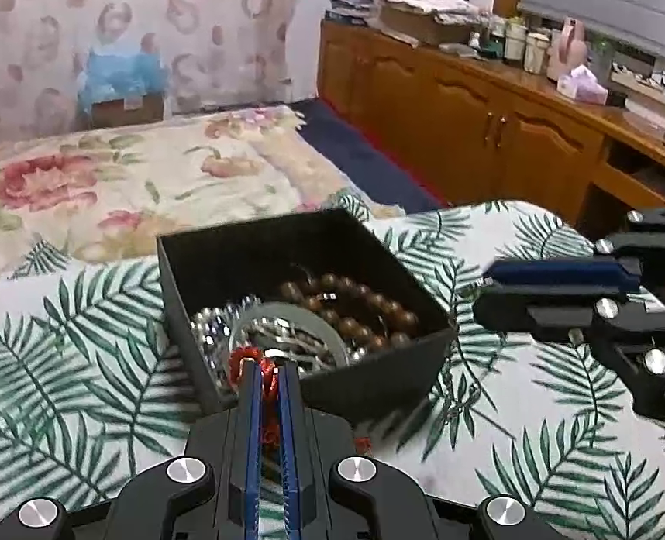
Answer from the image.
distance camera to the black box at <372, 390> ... 231 mm
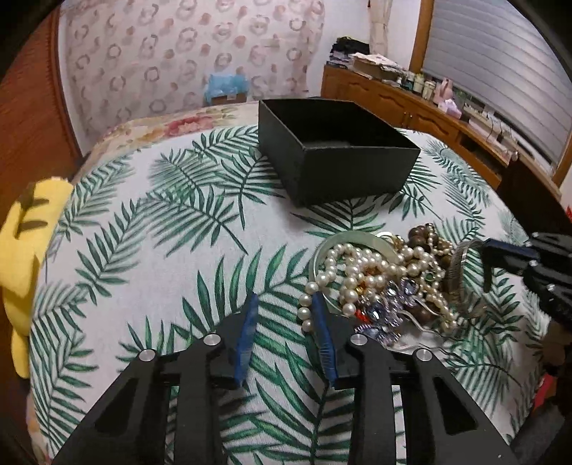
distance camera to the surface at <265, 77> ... 1587 mm
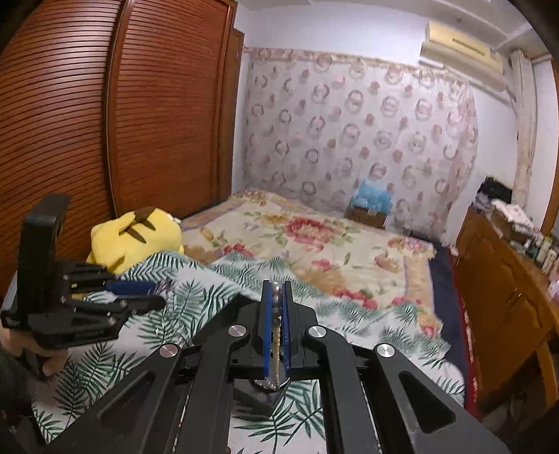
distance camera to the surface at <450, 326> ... 613 mm
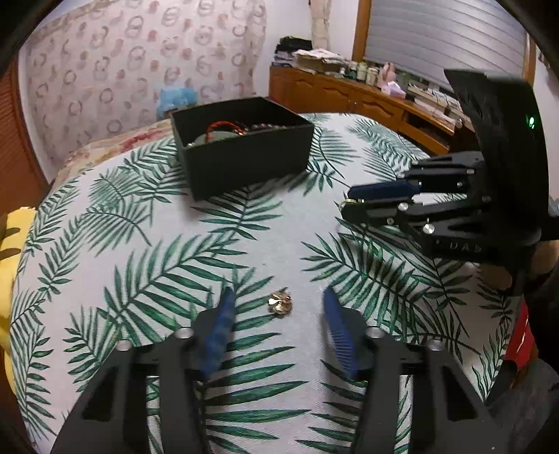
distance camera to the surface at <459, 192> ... 128 mm
